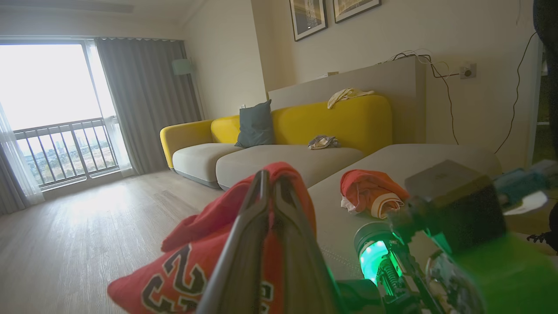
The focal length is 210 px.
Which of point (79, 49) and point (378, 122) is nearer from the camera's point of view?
point (378, 122)

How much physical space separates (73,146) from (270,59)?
2.852 meters

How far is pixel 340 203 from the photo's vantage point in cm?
65.5

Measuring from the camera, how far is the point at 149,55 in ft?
10.462

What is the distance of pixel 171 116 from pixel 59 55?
5.016 feet

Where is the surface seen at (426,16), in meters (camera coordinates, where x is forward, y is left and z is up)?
(1.433, -1.037, 0.935)

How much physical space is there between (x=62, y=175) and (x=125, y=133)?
0.929 metres

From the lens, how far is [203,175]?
79.11 inches

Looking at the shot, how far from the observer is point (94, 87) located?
113.04 inches

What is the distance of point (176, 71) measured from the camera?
335.7 centimetres

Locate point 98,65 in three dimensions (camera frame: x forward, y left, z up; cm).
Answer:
(286.8, 247.8, 118.5)

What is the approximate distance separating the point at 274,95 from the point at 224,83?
110.2cm

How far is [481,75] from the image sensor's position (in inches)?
50.94

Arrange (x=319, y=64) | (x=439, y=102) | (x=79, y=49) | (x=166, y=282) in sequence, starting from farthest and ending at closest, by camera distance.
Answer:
(x=79, y=49), (x=319, y=64), (x=439, y=102), (x=166, y=282)

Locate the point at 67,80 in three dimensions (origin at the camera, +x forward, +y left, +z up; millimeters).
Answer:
(2671, 2749, 919)

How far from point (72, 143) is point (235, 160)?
268.1 cm

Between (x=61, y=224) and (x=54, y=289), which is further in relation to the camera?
(x=61, y=224)

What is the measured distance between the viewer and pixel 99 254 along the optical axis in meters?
1.236

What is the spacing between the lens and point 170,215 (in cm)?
163.7

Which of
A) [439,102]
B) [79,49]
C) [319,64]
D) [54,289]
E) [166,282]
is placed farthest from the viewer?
[79,49]

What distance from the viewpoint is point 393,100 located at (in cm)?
142.5

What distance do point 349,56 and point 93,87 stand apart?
10.937 ft

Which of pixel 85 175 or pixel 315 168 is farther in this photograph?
pixel 85 175
